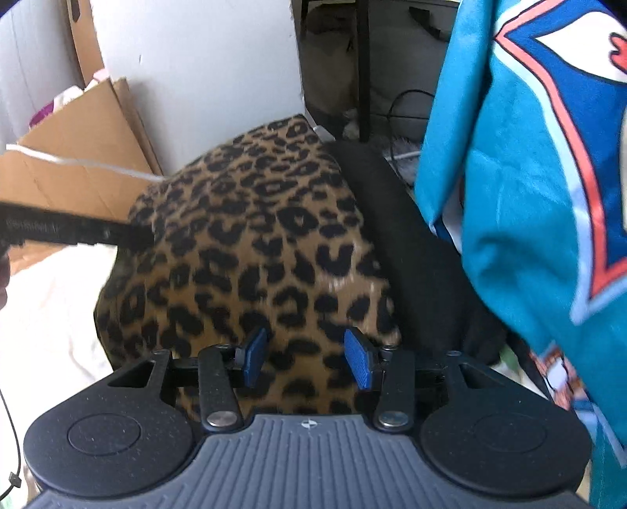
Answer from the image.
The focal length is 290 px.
How far does the camera sit from pixel (464, 163)? I need it in meters.
Answer:
0.182 m
How far does the camera sit from pixel (110, 121)? I need it in meters.
Answer:
0.257 m
How far does the camera sit from pixel (343, 223)? I need it in meters.
Answer:
0.203 m
How far does the camera sit from pixel (241, 238)? I need it in meters.
Answer:
0.186 m
How far does the camera sit from pixel (452, 159)? I need it in meters.
Answer:
0.185 m
